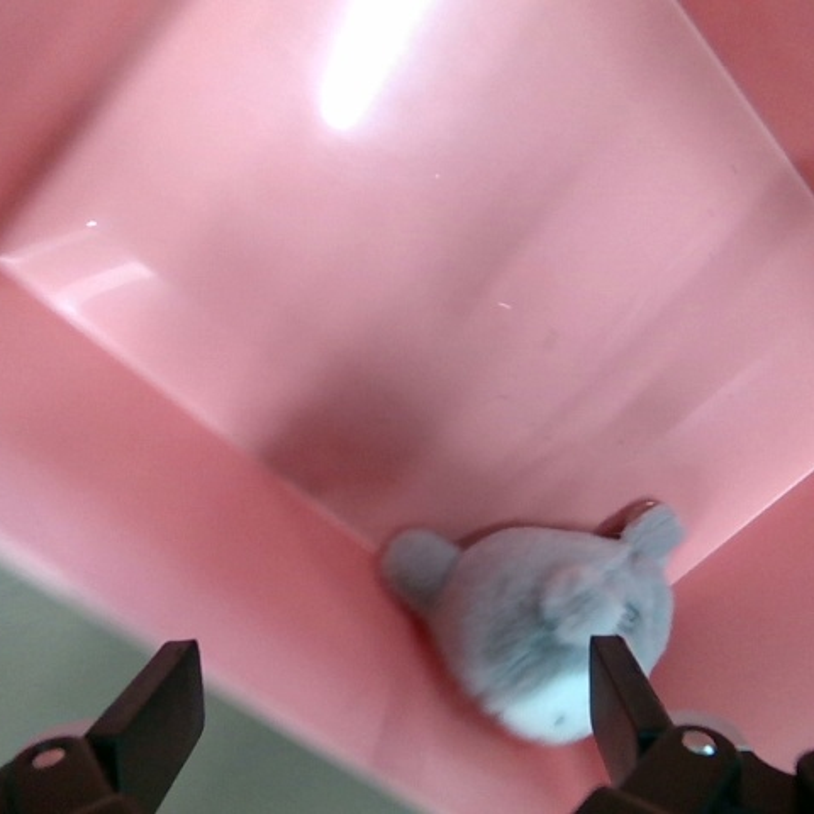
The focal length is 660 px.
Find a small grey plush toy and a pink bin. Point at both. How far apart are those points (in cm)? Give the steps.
Small grey plush toy: pixel (512, 606), depth ≈ 22.6 cm
Pink bin: pixel (272, 287), depth ≈ 23.4 cm
Offset in the image plane ≈ 14.0 cm
Depth offset = 23.4 - 22.6 = 0.8 cm
Straight-line distance = √(offset in the image plane² + depth offset²) = √(14.0² + 0.8²) = 14.0 cm
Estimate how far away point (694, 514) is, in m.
0.288
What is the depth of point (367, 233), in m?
0.229
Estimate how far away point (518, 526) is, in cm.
28.3
